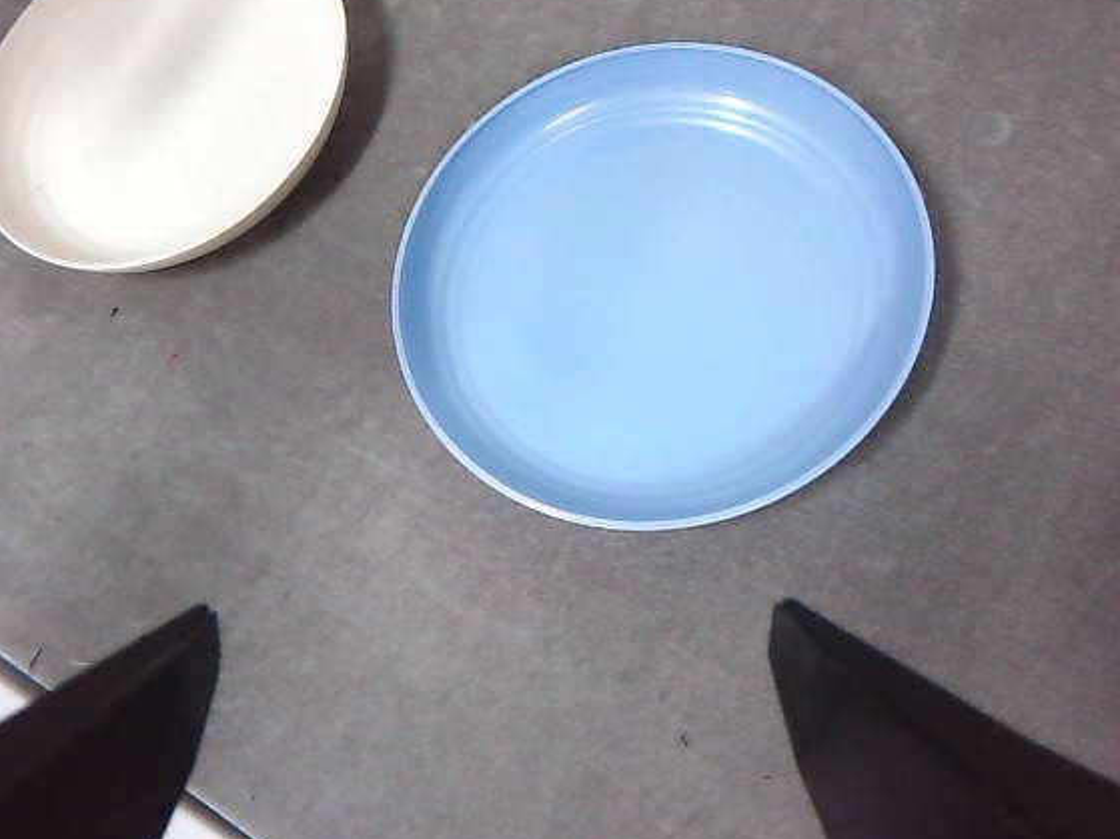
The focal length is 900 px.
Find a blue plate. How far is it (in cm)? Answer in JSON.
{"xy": [662, 279], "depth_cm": 35.9}
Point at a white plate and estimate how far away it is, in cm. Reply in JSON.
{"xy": [157, 99], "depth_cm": 44.7}
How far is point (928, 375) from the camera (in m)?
0.33
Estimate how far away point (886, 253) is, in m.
0.33
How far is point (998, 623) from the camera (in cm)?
29.8
